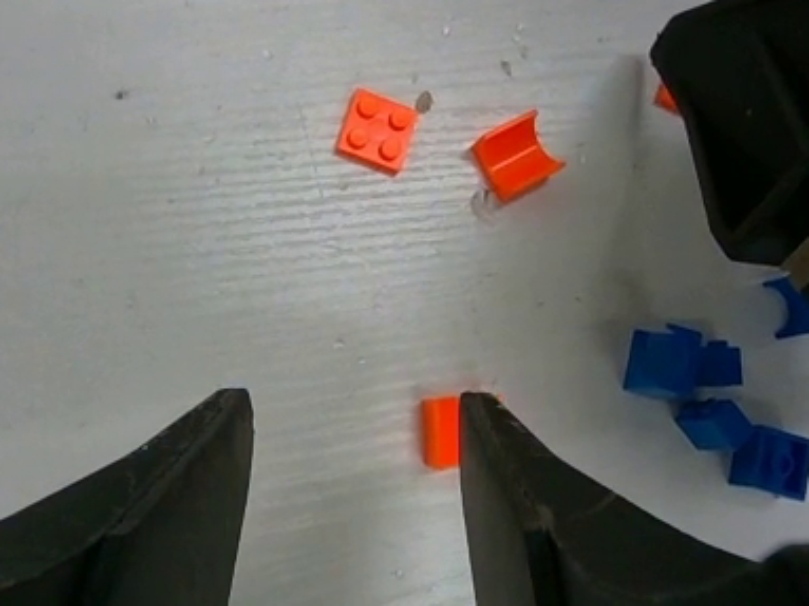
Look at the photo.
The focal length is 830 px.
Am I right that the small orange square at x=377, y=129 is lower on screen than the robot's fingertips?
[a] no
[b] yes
a
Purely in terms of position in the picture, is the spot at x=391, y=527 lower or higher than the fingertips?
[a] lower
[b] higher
a
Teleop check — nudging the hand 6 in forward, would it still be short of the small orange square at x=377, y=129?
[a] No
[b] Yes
a
